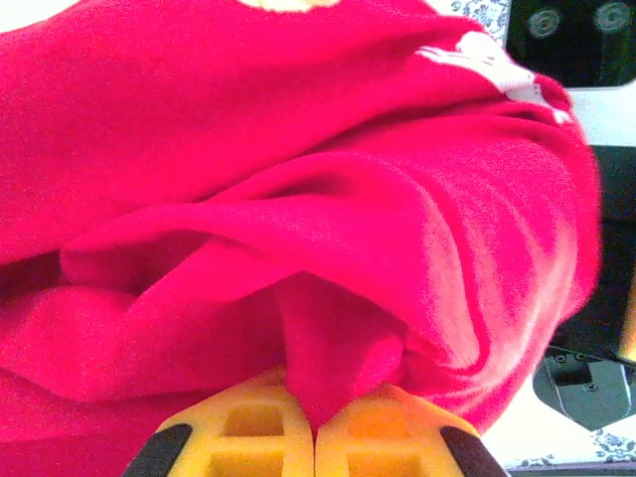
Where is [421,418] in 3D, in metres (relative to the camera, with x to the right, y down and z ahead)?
(0.019, 0.030, 0.066)

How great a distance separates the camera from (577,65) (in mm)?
137

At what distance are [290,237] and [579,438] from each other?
759mm

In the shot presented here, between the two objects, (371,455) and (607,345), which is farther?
(607,345)

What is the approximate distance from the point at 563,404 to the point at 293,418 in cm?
21.8

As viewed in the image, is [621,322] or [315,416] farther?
[621,322]

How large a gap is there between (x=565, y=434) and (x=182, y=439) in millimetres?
757

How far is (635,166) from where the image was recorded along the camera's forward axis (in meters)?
0.122

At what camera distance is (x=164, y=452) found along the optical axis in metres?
0.057

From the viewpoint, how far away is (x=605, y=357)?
13.1 centimetres

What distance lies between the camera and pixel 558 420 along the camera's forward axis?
626 millimetres

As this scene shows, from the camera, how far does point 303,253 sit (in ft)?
0.207

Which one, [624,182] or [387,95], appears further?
[624,182]

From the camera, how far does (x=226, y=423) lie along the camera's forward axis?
2.64 inches

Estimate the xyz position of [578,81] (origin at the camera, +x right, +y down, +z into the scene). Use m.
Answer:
(0.094, -0.056, 0.136)

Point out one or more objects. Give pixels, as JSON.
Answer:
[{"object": "t-shirt", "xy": [297, 199]}]

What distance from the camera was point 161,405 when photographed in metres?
0.097
